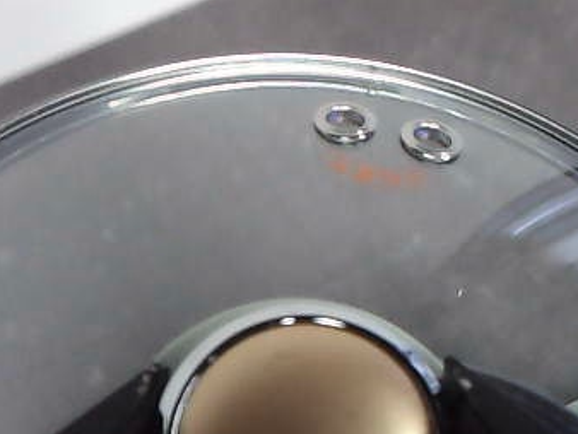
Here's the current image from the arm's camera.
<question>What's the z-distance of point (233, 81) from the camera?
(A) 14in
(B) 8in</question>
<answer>B</answer>
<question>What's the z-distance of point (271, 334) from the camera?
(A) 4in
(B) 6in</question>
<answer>A</answer>
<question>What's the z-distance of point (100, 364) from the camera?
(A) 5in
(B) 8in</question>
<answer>B</answer>
